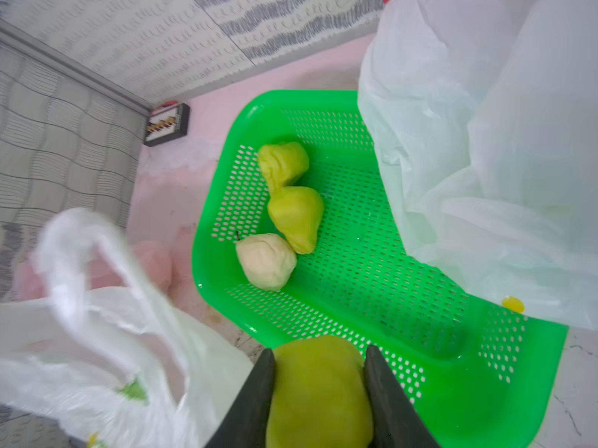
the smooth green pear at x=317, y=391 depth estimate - 8.1 centimeters
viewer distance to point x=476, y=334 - 24.1 centimeters
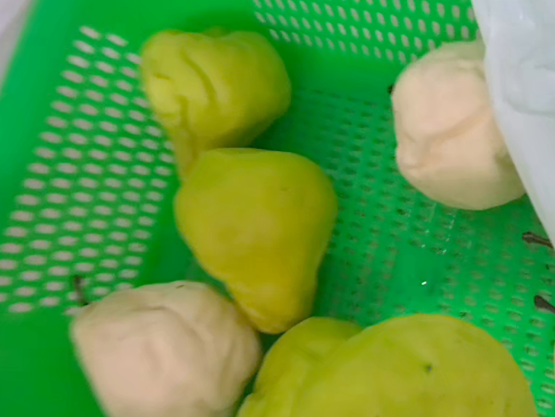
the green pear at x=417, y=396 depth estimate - 9.6 centimeters
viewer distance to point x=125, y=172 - 29.6 centimeters
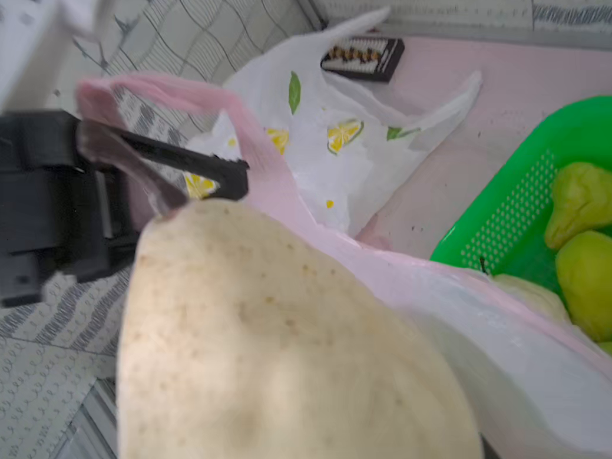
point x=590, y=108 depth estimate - 35.6 centimeters
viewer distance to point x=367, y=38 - 63.5 centimeters
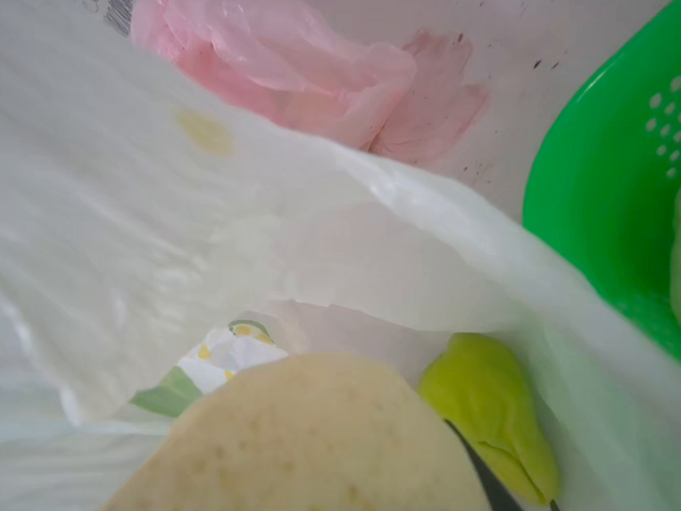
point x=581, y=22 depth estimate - 23.2 centimeters
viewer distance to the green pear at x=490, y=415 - 19.7 centimeters
